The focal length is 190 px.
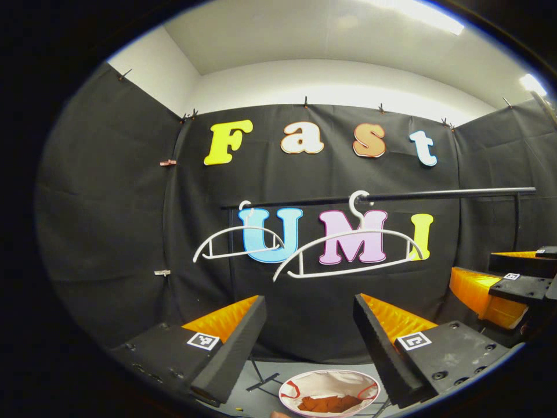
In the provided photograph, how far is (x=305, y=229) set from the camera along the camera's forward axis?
0.911 meters

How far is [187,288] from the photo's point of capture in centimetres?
94.5

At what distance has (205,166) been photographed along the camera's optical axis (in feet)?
3.392

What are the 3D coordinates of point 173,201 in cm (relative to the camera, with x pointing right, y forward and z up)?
(-64.9, 100.4, 5.1)

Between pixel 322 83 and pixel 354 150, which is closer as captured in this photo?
pixel 354 150

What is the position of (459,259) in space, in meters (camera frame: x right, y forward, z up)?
(1.135, 0.713, -0.378)

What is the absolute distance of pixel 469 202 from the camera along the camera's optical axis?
2.374ft

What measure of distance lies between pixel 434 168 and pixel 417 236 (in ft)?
1.736

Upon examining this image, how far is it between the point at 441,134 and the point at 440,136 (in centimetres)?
3.1

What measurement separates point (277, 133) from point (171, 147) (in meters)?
0.715

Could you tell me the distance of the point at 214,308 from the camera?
0.940 m

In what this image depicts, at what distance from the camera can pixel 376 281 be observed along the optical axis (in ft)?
2.643

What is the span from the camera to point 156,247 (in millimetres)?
894

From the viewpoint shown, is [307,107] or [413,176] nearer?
[413,176]

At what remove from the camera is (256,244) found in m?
0.939

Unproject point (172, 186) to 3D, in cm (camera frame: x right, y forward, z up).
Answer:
(-67.5, 101.9, 16.1)

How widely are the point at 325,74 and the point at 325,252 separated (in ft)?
5.127

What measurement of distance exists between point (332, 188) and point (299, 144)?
13.28 inches

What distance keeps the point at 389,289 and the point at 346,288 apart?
0.837ft

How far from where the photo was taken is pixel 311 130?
3.234ft
